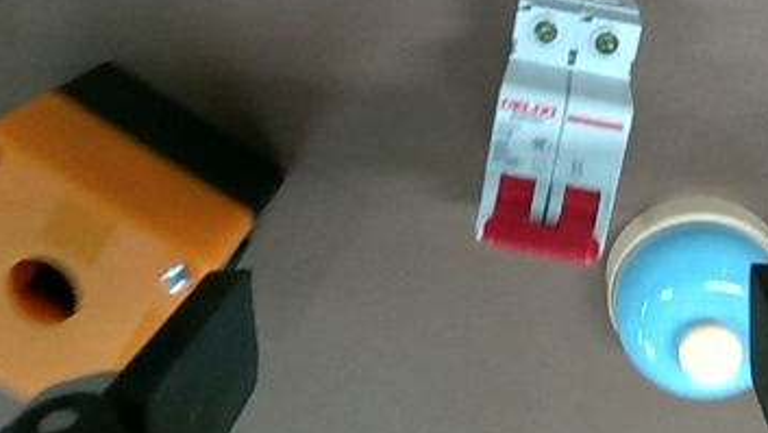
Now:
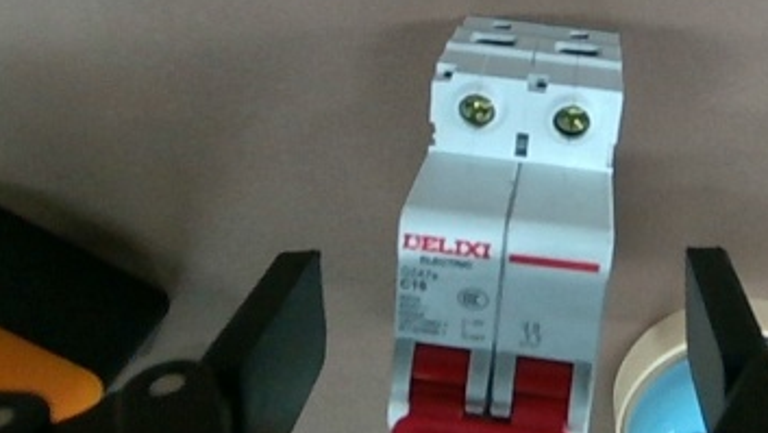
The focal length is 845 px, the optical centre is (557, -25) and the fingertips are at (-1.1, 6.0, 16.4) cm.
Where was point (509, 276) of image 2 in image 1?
[565, 132]
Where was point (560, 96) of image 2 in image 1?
[600, 26]
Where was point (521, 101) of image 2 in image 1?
[574, 27]
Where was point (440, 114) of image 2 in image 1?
[521, 33]
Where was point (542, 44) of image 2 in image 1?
out of view
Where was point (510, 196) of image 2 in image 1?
[567, 85]
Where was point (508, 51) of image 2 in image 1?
out of view
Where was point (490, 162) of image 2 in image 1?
[551, 67]
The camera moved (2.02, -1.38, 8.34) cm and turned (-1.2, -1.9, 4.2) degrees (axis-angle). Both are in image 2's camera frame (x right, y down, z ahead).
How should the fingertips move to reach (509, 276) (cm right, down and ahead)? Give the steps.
Match in image 1: (565, 132)
Lens distortion: small
Corrected for the turn = (565, 132) rotated by (1.2, 1.9, -4.2) degrees = (604, 112)
Parallax in y = 112 - 276 = -164 px
Pixels from centre = 112 - (-25) = 137 px
Depth = (focal length * move down - pixels from centre * move ahead) / parallax = (845 * (-1.38) - 137 * 8.34) / (-164) = (-1166.1 - 1142.58) / (-164) = -2308.68 / (-164) = 14.1 cm
Right of the camera = (x - centre x) * depth / focal length = (509 - 557) * 14.1 / 845 = -0.8 cm
Down from the camera = (y - centre y) * depth / focal length = (276 - (-25)) * 14.1 / 845 = 5.0 cm
Offset = (right, down, depth) - fingertips = (-0.8, 5.0, 14.1) - (-1.1, 6.0, 16.4) = (0.3, -1.0, -2.3) cm
Between the fingers? maybe
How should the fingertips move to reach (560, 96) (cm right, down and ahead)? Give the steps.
Match in image 1: (600, 26)
Lens distortion: small
Corrected for the turn = (600, 26) rotated by (1.2, 1.9, -4.2) degrees = (631, 4)
Parallax in y = 4 - 96 = -92 px
Pixels from centre = 4 - (-25) = 29 px
Depth = (focal length * move down - pixels from centre * move ahead) / parallax = (845 * (-1.38) - 29 * 8.34) / (-92) = (-1166.1 - 241.86) / (-92) = -1407.96 / (-92) = 15.3 cm
Right of the camera = (x - centre x) * depth / focal length = (560 - 557) * 15.3 / 845 = 0.1 cm
Down from the camera = (y - centre y) * depth / focal length = (96 - (-25)) * 15.3 / 845 = 2.2 cm
Offset = (right, down, depth) - fingertips = (0.1, 2.2, 15.3) - (-1.1, 6.0, 16.4) = (1.2, -3.8, -1.1) cm
Between the fingers? no
